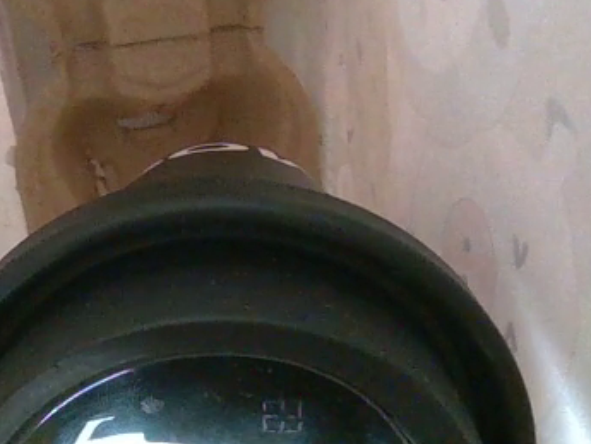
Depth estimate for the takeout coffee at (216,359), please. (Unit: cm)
6.9 cm.

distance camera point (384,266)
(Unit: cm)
8.4 cm.

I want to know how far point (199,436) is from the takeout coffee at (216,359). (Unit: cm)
0.9 cm.

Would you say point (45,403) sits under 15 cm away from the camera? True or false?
True.

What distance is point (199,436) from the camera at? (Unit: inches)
2.8 in.

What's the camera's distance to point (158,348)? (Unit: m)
0.068 m.

